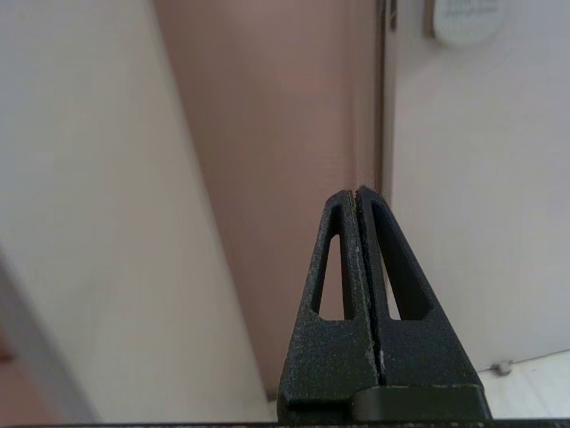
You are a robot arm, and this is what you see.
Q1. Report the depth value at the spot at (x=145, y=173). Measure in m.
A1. 0.356m

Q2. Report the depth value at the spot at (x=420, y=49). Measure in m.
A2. 0.512m

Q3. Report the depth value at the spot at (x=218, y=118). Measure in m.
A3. 0.618m

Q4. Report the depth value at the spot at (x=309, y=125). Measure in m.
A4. 0.629m

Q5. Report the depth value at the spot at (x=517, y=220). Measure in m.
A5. 0.692m

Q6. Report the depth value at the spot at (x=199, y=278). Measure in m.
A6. 0.489m

